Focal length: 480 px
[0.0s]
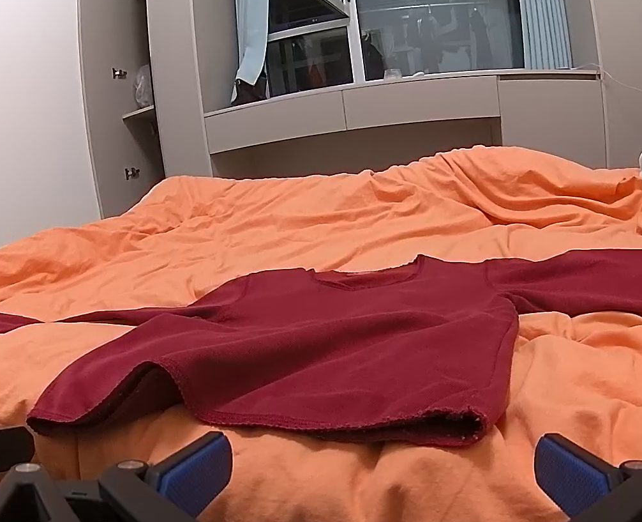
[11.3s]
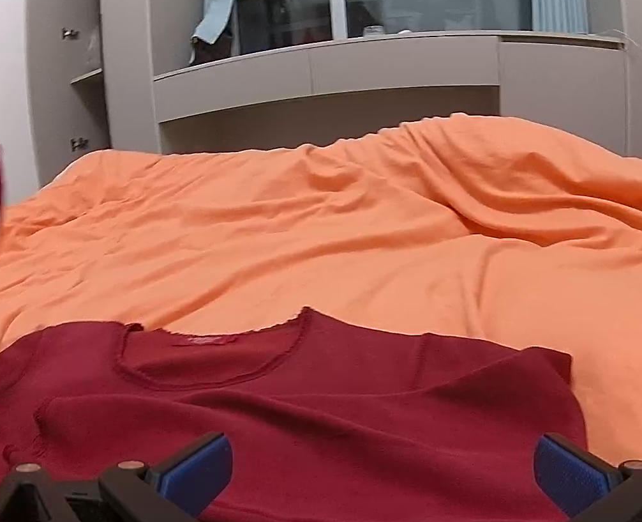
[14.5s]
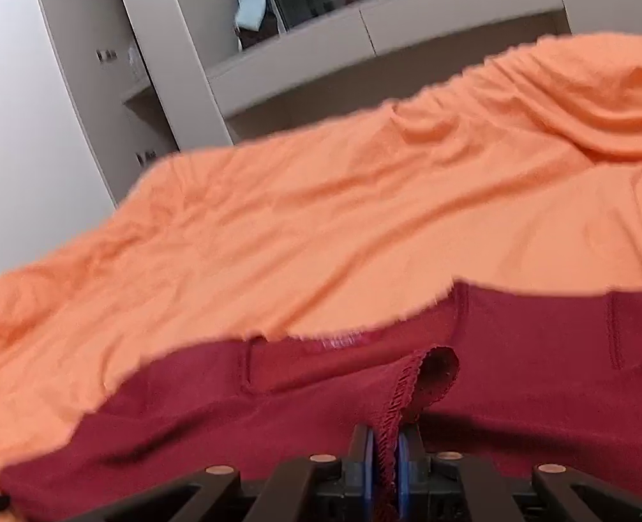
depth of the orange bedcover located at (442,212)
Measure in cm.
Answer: approx. 51.1 cm
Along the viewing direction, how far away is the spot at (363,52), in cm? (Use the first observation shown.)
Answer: approx. 263.7 cm
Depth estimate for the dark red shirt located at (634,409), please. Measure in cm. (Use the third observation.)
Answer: approx. 16.0 cm
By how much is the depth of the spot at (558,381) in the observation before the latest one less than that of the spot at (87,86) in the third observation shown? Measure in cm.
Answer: 169.3 cm
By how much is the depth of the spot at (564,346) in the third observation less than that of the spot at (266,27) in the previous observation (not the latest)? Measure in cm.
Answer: 217.8 cm
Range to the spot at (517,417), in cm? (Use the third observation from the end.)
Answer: approx. 23.7 cm
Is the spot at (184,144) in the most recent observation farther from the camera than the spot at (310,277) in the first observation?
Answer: yes
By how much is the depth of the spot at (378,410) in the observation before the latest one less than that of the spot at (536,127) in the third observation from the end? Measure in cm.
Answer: 158.2 cm
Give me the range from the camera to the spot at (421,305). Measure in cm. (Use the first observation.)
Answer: approx. 53.1 cm
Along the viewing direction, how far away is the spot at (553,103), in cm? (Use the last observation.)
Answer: approx. 59.4 cm
